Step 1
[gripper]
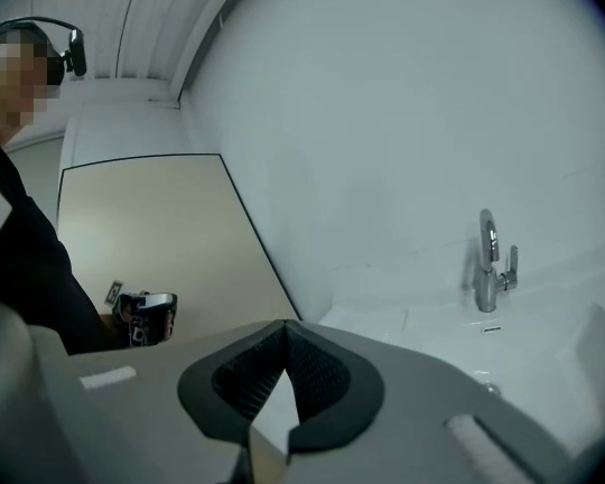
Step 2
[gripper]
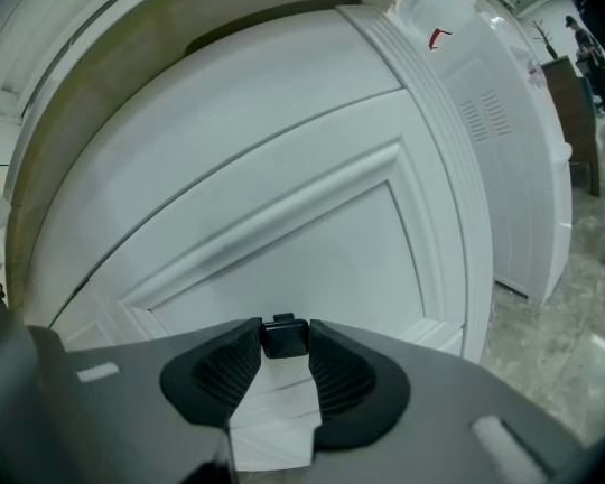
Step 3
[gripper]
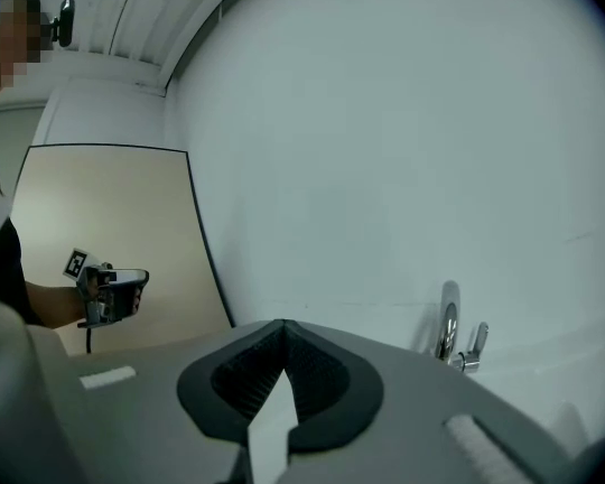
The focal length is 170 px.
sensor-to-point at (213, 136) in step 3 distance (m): 0.65
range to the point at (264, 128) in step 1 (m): 0.67
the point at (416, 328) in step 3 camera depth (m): 0.32
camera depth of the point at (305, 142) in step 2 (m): 0.50
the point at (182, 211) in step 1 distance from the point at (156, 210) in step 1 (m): 0.12
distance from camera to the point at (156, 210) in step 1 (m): 0.59
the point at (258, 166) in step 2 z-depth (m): 0.50
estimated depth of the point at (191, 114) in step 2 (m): 0.44
